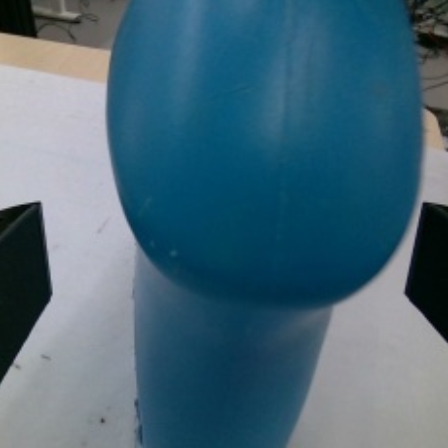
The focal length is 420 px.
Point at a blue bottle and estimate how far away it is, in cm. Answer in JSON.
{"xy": [263, 92], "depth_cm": 5.6}
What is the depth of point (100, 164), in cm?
31.0
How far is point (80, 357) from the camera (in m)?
0.195
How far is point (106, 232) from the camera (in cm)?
25.8
